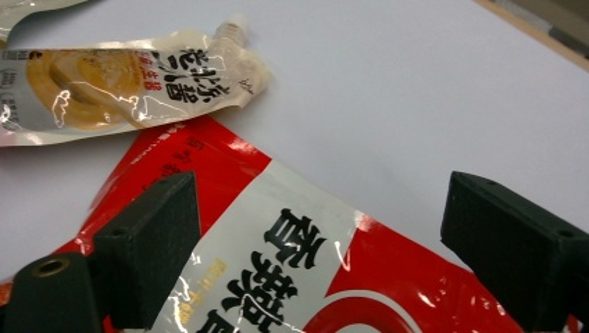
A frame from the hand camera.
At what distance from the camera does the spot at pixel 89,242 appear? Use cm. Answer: around 10.0 cm
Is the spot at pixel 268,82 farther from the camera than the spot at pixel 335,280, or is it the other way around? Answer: the spot at pixel 268,82
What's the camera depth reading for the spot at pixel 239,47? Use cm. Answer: around 20.6 cm
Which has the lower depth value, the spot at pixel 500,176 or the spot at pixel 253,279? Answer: the spot at pixel 253,279
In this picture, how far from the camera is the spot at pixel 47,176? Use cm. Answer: around 14.1 cm
